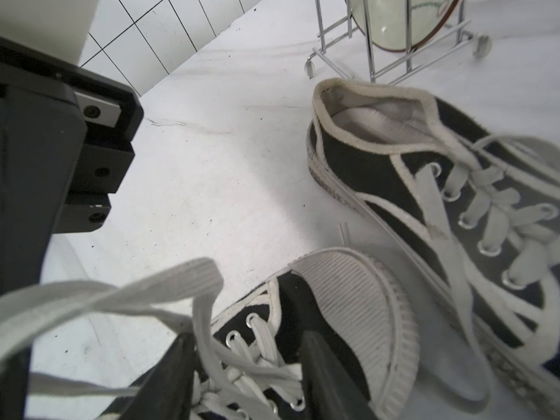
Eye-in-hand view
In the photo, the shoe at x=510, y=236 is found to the right of the gripper.
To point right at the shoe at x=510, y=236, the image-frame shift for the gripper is up.
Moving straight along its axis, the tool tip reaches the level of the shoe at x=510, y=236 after 4.1 cm.
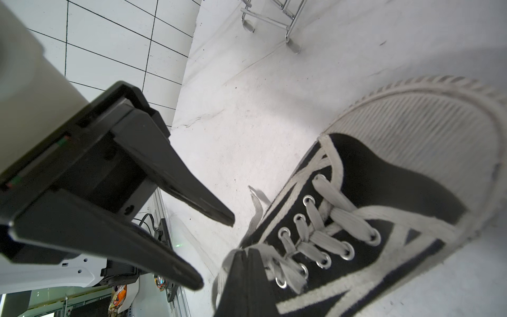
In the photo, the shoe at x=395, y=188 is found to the right of the gripper.
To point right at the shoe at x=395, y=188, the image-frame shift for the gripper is up.
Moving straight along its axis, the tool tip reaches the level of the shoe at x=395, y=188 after 1.4 cm.
